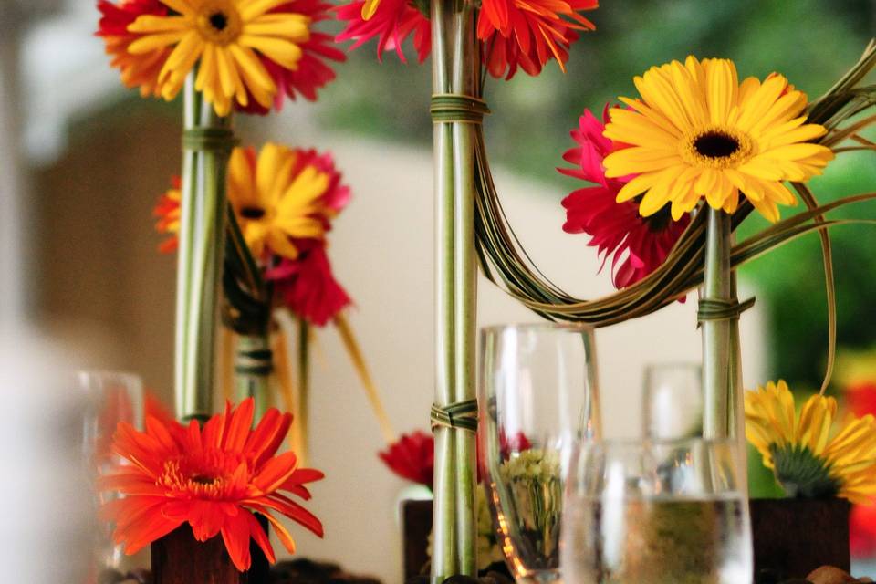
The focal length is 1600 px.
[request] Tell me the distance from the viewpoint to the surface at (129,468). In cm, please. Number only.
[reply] 74.1
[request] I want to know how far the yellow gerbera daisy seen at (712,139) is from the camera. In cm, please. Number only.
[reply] 71.2
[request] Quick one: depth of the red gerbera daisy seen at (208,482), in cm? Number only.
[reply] 74.7
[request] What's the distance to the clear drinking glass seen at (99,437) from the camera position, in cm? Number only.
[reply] 76.1
